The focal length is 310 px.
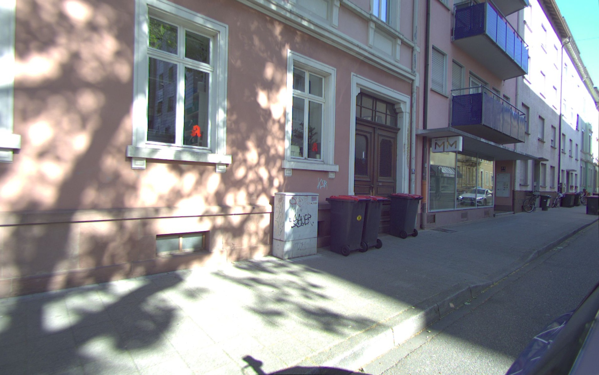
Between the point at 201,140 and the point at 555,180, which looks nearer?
the point at 201,140

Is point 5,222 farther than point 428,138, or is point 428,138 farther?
point 428,138

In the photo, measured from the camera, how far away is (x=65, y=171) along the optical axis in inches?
141

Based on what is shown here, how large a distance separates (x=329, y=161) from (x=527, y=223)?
895 centimetres

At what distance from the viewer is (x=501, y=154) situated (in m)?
13.8

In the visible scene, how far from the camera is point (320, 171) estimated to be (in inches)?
248

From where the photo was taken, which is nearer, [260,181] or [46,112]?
[46,112]

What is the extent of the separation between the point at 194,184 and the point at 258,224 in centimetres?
128

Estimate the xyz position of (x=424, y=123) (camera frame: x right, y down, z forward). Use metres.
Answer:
(3.78, -1.70, 9.06)

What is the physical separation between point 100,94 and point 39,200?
1.36 m

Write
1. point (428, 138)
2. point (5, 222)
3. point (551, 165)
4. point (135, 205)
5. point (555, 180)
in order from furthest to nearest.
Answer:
1. point (555, 180)
2. point (551, 165)
3. point (428, 138)
4. point (135, 205)
5. point (5, 222)

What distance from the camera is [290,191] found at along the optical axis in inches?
226

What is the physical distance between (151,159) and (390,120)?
679cm

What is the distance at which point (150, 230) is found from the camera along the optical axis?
13.5 feet

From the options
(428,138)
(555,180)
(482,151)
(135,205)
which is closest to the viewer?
(135,205)

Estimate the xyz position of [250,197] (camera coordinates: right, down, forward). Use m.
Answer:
(-0.76, 0.22, 5.24)

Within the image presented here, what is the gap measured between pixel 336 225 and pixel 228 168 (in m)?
2.33

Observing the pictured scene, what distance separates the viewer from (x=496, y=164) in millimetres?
13343

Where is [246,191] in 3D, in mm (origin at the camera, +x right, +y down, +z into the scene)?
(-811, 122, 5179)

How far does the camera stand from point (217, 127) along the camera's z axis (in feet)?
15.9

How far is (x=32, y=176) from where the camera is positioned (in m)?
3.39

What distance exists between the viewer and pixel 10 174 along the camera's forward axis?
3259mm

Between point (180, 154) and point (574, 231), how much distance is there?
39.4 ft
